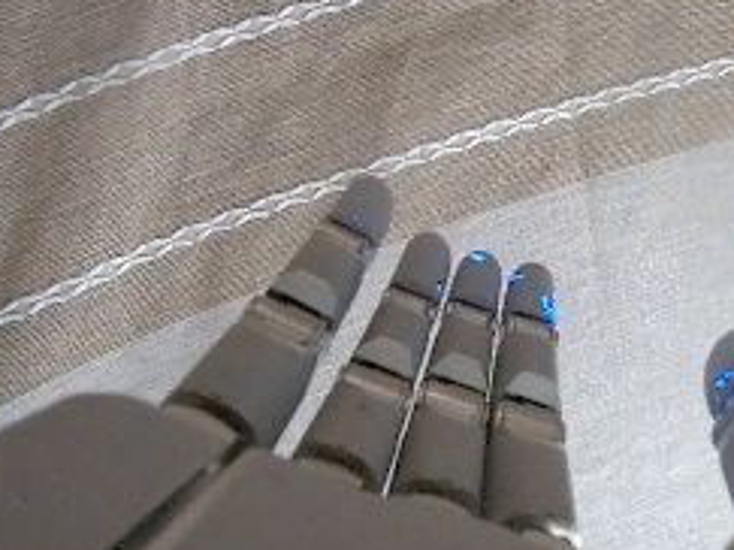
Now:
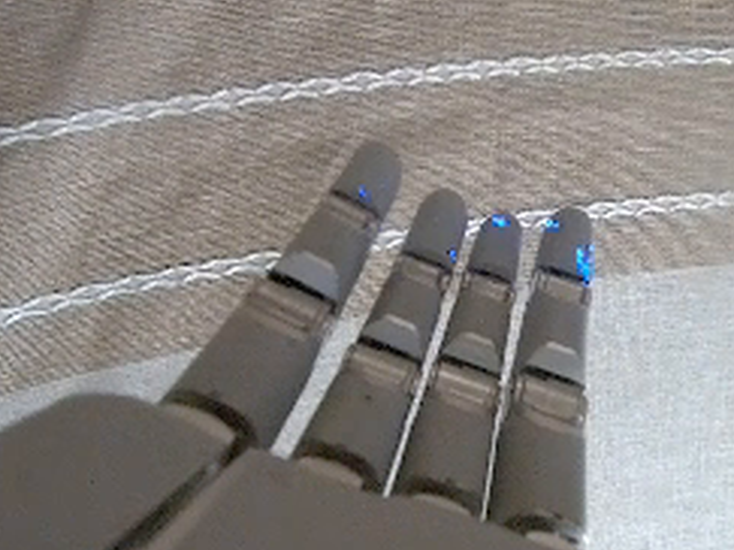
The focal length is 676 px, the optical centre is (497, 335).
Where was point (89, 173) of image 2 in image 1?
[173, 112]
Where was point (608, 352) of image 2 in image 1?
[697, 228]
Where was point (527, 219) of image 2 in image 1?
[605, 97]
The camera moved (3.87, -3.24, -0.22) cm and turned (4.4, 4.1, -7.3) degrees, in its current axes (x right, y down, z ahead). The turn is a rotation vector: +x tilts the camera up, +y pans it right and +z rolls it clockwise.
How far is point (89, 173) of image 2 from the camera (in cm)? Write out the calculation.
In image 1: (173, 112)
Lens distortion: small, but non-square pixels can throw off triangulation
Estimated depth: about 45.0 cm
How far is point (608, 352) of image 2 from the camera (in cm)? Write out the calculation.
In image 1: (697, 228)
Lens distortion: small, but non-square pixels can throw off triangulation
Estimated depth: about 57.8 cm
